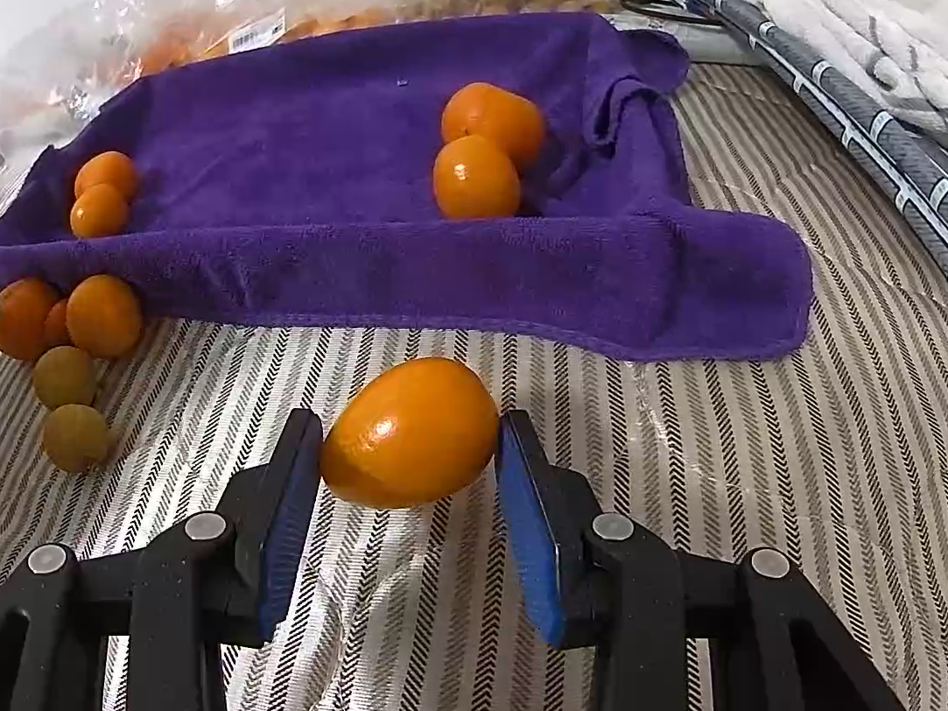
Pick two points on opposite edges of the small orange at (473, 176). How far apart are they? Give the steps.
Physical size ≈ 3.0 cm
Endpoints: (432, 179), (517, 174)
Size in pixels = √((517 − 432)² + (179 − 174)²) = 85 px
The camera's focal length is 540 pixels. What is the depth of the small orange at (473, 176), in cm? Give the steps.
Depth = focal length × physical size ÷ size in pixels = 540 × 3.0 ÷ 85 = 19.1 cm
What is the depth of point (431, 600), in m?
0.116
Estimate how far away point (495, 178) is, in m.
0.183
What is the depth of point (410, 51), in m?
0.309
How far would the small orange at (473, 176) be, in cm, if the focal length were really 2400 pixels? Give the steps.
Depth = focal length × physical size ÷ size in pixels = 2400 × 3.0 ÷ 85 = 84.7 cm
